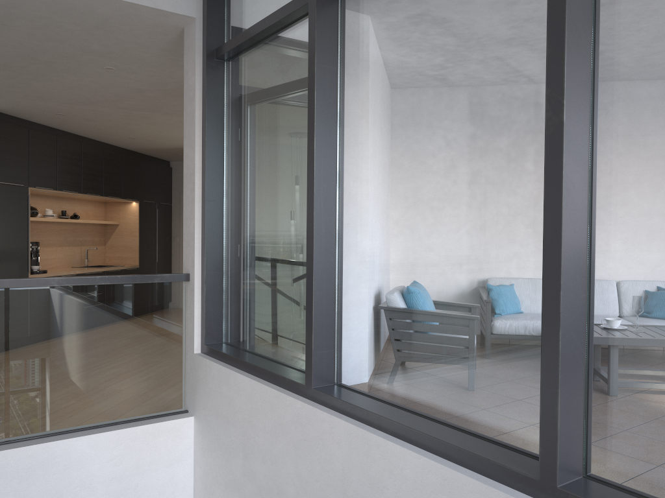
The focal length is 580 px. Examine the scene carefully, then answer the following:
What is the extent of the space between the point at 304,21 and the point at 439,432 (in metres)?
2.04

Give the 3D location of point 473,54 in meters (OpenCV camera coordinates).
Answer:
(0.49, -0.67, 1.99)

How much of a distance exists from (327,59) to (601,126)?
1357mm

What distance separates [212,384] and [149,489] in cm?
77

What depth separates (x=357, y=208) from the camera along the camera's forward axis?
99.4 inches

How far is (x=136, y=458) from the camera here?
343 centimetres

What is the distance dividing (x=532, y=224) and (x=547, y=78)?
442 millimetres

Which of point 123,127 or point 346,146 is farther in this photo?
point 123,127

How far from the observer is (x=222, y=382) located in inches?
129

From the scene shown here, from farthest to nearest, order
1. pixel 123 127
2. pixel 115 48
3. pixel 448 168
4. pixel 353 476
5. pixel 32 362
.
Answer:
1. pixel 123 127
2. pixel 115 48
3. pixel 32 362
4. pixel 353 476
5. pixel 448 168

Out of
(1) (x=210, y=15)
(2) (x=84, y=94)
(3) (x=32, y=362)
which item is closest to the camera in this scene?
(3) (x=32, y=362)

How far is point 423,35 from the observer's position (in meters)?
2.19

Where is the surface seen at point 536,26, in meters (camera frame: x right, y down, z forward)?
(0.63, -0.69, 1.78)

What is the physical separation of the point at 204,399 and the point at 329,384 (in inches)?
45.9

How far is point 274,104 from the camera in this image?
10.2 feet

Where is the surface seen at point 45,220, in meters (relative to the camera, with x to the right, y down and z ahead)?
(-3.81, -0.38, 7.63)

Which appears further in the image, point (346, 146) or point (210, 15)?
point (210, 15)

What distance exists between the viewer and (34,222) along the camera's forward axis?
25.6ft

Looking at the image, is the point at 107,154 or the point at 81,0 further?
the point at 107,154

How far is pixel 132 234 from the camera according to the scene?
942cm

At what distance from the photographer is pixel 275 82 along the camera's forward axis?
10.2 ft

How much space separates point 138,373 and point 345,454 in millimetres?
1739

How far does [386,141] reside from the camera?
2367 mm
